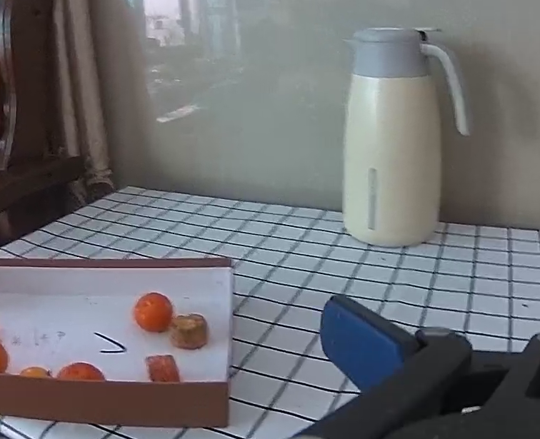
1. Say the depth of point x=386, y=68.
61.6 cm
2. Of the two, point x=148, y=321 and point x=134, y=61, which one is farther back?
point x=134, y=61
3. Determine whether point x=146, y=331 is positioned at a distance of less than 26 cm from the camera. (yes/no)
no
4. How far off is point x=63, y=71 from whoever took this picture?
90.2 cm
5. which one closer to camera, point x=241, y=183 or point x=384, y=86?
point x=384, y=86
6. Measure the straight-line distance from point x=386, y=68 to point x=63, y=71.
60.2 cm
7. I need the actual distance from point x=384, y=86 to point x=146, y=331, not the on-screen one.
39.1 cm
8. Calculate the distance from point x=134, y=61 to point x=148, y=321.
57.8 cm
